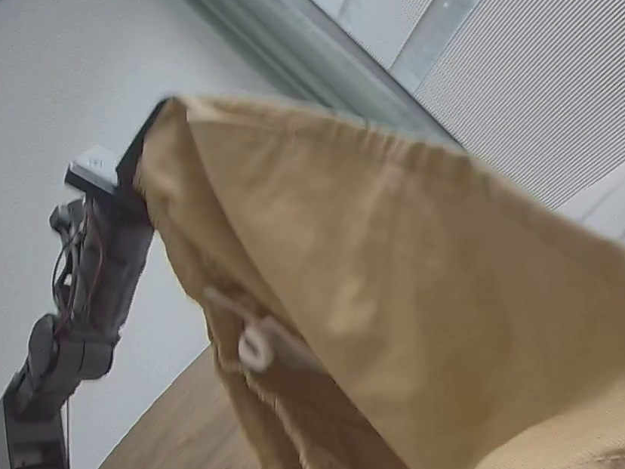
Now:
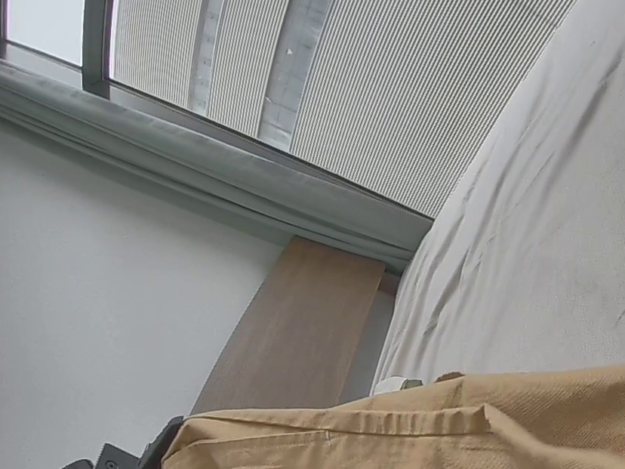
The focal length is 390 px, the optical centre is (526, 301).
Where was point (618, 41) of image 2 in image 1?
out of view
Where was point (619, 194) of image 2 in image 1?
out of view
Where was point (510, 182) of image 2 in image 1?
out of view
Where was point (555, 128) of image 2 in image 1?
out of view
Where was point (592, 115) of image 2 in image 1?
out of view
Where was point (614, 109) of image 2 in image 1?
out of view
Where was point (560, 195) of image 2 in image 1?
out of view
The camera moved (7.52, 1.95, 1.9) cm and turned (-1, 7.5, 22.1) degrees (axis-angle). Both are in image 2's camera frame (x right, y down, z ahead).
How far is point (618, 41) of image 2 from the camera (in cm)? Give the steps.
Same point in image 1: out of view, so can't triangulate
Depth by eye ≈ 42.4 cm
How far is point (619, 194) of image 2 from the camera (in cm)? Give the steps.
Same point in image 1: out of view, so can't triangulate
Depth by eye ≈ 30.5 cm
